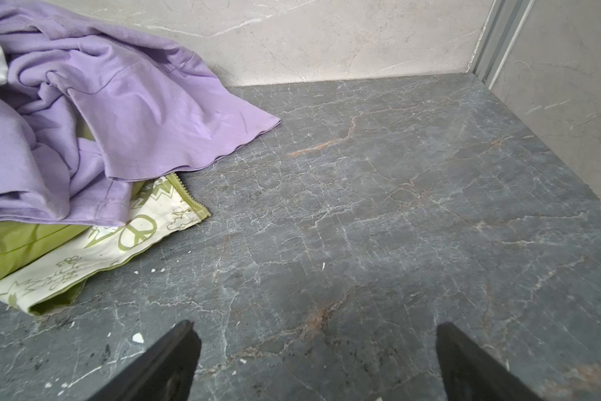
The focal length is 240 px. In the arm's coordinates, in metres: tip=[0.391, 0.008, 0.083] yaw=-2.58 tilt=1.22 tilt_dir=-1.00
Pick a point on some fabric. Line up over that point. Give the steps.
Fabric: at (45, 285)
Going straight down, the gripper lands at: (318, 372)
Offset right in the picture ≈ -0.188 m
Offset up in the picture ≈ 0.046 m
Picture right, in the arm's axes = (cos(yaw), sin(yaw)) = (cos(-2.58), sin(-2.58)) = (-0.846, -0.533)
Picture up, in the arm's axes = (-sin(yaw), cos(yaw)) = (0.533, -0.846)
Move = offset right × picture right + offset up × picture up = -0.188 × (-0.846, -0.533) + 0.046 × (0.533, -0.846) = (0.184, 0.061) m
New position = tip + move = (0.391, 0.008) + (0.184, 0.061) = (0.575, 0.069) m
Length of the move = √(0.184² + 0.061²) = 0.194 m
Lined up to begin with (within 0.02 m)? 0.194 ≥ 0.02, so no
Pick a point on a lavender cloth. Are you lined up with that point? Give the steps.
Lavender cloth: at (161, 113)
Going straight down, the gripper lands at: (318, 372)
Offset right in the picture ≈ -0.174 m
Offset up in the picture ≈ 0.225 m
Picture right, in the arm's axes = (cos(yaw), sin(yaw)) = (cos(-2.58), sin(-2.58)) = (-0.846, -0.533)
Picture up, in the arm's axes = (-sin(yaw), cos(yaw)) = (0.533, -0.846)
Move = offset right × picture right + offset up × picture up = -0.174 × (-0.846, -0.533) + 0.225 × (0.533, -0.846) = (0.267, -0.098) m
New position = tip + move = (0.391, 0.008) + (0.267, -0.098) = (0.658, -0.090) m
Length of the move = √(0.267² + (-0.098)²) = 0.284 m
Lined up (within 0.02 m)? 0.284 ≥ 0.02, so no
